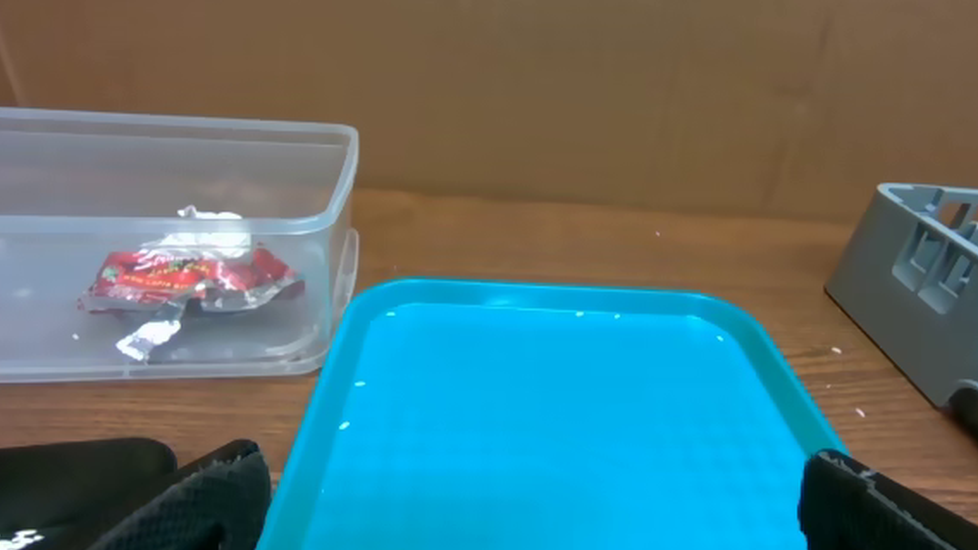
Query: how far are the fingertips from the grey dish rack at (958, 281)?
Result: I'd put it at 411 mm.
Query: how far are the fingertips from the teal tray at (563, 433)?
Result: I'd put it at 239 mm.
